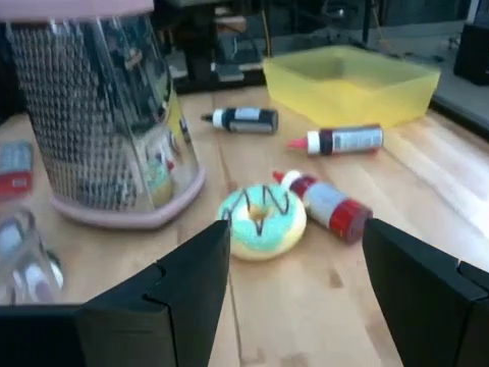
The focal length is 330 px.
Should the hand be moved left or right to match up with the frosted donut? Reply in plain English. Left.
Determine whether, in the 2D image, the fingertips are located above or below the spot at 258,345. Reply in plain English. The fingertips appear above the spot at 258,345 in the 2D image.
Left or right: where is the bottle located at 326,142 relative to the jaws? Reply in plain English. Pretty sure it's right.
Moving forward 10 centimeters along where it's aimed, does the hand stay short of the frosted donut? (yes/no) Yes
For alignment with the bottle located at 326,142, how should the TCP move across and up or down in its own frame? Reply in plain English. The gripper should go 5.6 centimeters to the right and 4.7 centimeters down.
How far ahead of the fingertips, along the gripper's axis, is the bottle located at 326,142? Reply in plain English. That'd be 31.4 centimeters.
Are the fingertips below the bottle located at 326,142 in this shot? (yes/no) Yes.
